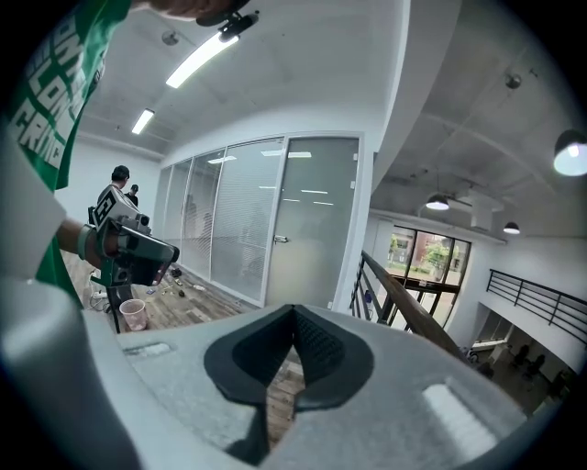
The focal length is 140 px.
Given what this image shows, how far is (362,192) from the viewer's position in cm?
129.3

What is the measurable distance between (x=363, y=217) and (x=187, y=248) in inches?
121.74

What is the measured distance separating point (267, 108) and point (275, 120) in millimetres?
356

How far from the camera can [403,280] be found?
3811 millimetres

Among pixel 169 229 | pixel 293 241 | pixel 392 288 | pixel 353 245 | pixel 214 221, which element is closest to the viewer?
pixel 392 288

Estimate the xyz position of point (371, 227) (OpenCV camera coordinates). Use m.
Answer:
(2.235, -0.260, 3.764)

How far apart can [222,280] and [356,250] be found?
2024mm

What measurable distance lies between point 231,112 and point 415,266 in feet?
20.919

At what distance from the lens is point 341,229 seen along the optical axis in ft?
4.698

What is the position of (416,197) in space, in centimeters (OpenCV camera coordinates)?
(346.9, -109.5, 315.9)

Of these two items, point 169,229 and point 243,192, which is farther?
point 169,229

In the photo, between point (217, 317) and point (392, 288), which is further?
point (217, 317)

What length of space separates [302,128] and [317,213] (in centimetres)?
112.1

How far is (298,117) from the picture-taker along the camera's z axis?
4.935 ft

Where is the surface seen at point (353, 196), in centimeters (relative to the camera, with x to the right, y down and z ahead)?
(61.3, -41.3, 137.6)

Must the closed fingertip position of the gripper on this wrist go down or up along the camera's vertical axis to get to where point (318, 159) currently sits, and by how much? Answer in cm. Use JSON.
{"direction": "up", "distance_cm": 95.0}

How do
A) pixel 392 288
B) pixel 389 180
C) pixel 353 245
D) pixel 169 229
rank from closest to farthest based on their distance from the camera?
pixel 392 288
pixel 353 245
pixel 169 229
pixel 389 180

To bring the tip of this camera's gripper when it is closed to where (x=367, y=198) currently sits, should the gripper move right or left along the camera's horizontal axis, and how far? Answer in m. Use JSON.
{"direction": "right", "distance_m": 0.727}

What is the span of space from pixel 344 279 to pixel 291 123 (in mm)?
2034

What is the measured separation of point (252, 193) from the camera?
5.873 ft

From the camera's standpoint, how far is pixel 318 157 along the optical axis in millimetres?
1491

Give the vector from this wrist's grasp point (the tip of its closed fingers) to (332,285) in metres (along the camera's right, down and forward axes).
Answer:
(0.421, 0.504, 1.370)

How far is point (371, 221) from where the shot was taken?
3.761 metres

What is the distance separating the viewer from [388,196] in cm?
346.2

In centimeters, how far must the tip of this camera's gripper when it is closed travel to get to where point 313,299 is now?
163.0

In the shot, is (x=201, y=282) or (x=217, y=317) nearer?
(x=217, y=317)

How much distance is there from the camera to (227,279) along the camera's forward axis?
2.014 m
